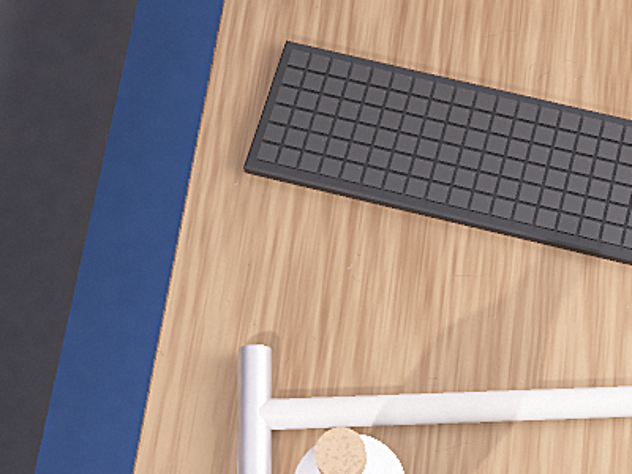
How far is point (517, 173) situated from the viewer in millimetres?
1142

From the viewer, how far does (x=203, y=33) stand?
77.73 inches

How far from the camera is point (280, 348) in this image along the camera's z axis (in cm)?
111.8

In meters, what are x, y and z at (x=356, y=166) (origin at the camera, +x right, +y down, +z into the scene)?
(0.035, -0.061, 1.155)

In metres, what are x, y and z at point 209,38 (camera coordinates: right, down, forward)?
(-0.155, -0.289, 1.971)

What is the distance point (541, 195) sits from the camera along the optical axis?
113.7 centimetres

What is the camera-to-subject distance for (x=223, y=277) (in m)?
1.144

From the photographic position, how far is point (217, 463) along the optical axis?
3.564ft

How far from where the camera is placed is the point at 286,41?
1208 mm

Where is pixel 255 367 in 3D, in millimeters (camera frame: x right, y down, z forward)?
(-49, 105, 1086)

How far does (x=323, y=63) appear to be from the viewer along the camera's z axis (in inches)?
46.99

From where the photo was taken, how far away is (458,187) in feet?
3.755
